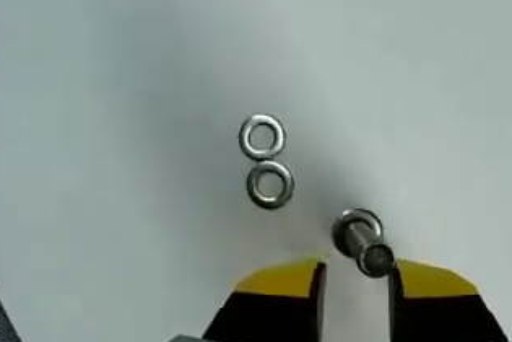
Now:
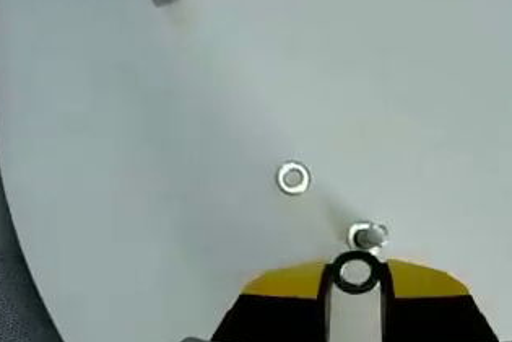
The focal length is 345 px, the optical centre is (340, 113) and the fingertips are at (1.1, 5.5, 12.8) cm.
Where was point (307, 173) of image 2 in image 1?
[282, 131]
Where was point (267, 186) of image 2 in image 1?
[235, 152]
